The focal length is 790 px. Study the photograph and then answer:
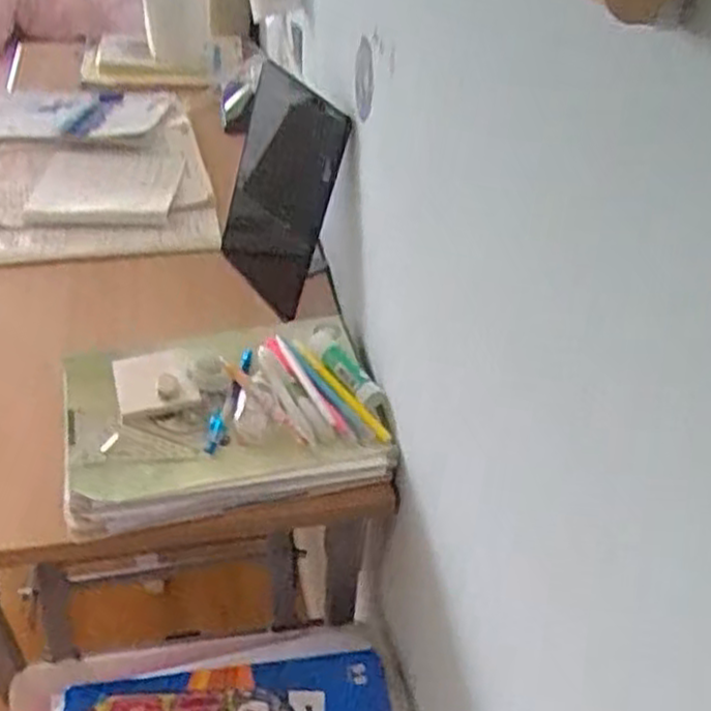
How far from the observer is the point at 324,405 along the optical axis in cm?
76.4

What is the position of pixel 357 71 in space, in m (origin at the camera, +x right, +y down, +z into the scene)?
(0.002, -0.273, 0.772)

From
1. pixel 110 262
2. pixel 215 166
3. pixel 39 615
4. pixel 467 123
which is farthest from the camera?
pixel 215 166

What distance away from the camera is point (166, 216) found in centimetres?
106.1

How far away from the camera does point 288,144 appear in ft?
3.207

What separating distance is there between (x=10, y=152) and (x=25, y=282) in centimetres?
30.8

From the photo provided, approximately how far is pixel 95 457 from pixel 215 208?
483mm

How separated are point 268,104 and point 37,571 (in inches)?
23.28

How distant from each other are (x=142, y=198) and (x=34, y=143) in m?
0.215

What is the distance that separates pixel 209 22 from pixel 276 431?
1074mm

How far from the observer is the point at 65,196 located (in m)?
1.100

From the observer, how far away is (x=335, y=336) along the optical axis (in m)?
0.860

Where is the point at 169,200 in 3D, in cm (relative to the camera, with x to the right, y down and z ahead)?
(-25.2, -21.0, 107.8)

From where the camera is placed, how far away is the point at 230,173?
3.734 ft

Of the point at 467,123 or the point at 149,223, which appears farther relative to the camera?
the point at 149,223

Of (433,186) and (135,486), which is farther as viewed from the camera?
(433,186)

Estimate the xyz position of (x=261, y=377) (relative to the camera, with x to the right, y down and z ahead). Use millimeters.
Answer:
(-93, 22, 784)

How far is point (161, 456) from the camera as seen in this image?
28.46 inches

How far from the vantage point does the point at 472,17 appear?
1.481 ft

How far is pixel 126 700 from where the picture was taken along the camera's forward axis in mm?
721

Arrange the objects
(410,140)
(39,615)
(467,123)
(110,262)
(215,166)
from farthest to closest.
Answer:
(215,166), (110,262), (39,615), (410,140), (467,123)

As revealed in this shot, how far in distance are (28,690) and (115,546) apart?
23.0 centimetres

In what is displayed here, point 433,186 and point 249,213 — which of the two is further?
point 249,213
